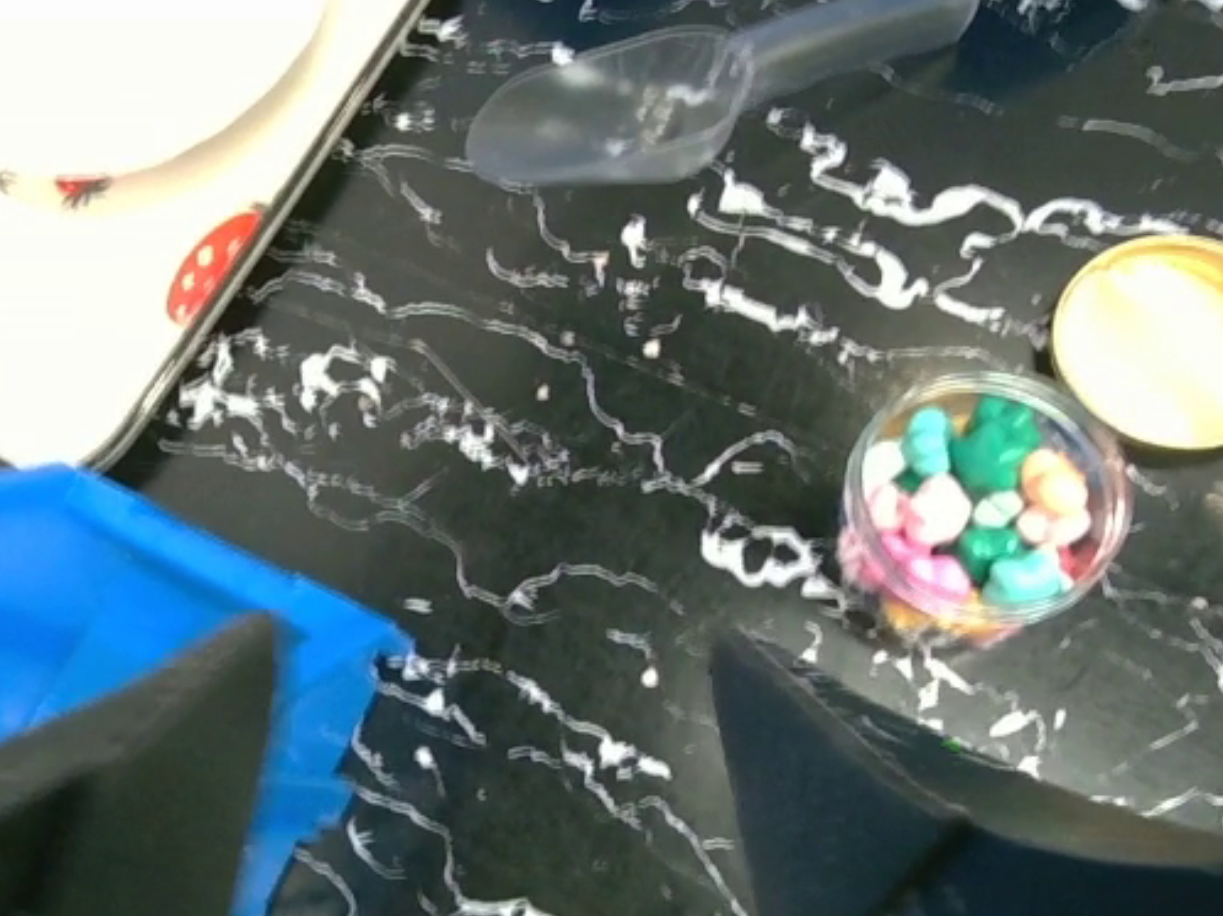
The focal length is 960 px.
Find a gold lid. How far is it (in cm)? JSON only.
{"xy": [1172, 340], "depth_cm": 36.4}
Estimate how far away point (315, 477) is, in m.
0.408
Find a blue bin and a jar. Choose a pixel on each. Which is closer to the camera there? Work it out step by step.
Blue bin: pixel (3, 597), depth: about 35.2 cm
Jar: pixel (927, 615), depth: about 30.9 cm
Comparison: 30.9 < 35.2
Answer: jar
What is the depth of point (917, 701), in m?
0.341
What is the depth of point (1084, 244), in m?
0.382
